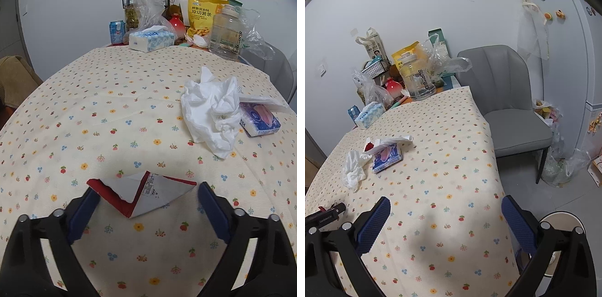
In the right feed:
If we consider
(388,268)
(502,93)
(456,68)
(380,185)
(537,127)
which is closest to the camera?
(388,268)

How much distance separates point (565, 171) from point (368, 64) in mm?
1535

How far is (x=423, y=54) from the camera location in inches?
20.71

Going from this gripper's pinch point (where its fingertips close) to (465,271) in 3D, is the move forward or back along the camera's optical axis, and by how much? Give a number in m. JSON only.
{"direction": "back", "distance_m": 0.019}

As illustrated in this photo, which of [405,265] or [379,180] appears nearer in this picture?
[405,265]

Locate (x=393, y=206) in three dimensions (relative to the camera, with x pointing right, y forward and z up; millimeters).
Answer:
(-97, 201, -94)

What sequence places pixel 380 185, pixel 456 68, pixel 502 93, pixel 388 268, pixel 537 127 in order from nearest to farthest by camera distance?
pixel 388 268 → pixel 380 185 → pixel 456 68 → pixel 537 127 → pixel 502 93

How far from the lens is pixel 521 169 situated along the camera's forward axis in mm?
1031

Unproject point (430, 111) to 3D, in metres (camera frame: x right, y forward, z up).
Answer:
(-0.076, 0.447, 0.122)

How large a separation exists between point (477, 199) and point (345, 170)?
0.305 meters

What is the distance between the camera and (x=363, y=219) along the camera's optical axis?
6.9 centimetres

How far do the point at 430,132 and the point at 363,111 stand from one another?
16.39 inches

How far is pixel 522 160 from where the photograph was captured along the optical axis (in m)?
1.087

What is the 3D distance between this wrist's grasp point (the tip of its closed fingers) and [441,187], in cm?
8.3

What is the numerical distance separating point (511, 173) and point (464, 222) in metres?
0.991

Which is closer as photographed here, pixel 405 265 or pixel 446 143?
pixel 405 265

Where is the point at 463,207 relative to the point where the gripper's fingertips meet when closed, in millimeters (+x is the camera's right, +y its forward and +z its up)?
(20, 46, -34)

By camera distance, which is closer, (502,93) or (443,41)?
(443,41)

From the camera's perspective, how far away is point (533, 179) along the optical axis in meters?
0.928

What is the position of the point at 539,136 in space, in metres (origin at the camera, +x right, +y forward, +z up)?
(0.458, 0.643, 0.069)

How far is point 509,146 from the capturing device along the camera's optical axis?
0.657 metres

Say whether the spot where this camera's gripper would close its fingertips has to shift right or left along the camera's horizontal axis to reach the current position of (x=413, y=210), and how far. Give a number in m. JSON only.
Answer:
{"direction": "left", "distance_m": 0.053}

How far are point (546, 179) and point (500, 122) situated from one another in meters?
0.544

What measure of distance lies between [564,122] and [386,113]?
3.888 feet

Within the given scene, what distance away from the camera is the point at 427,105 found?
498 millimetres

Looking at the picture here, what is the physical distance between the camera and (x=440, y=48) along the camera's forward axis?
74.9 cm

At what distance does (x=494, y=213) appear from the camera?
158 millimetres
